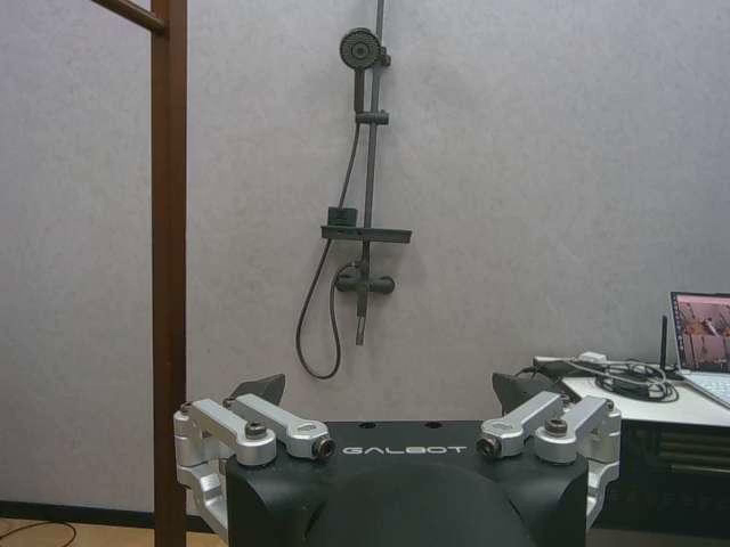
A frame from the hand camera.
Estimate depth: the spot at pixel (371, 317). Depth: 1.52 m.
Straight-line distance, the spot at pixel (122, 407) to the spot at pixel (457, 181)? Roughly 1.42 m.
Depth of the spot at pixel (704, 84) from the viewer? 1.40 m.
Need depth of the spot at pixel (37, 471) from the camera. It's about 1.64 m away.
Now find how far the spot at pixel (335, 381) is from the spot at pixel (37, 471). Roughly 1.17 m.
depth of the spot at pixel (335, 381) Close to 1.55 m.
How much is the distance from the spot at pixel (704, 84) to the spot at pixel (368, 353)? Best guess: 1.37 m.
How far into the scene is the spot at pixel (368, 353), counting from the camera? It's roughly 1.53 m from the lens.
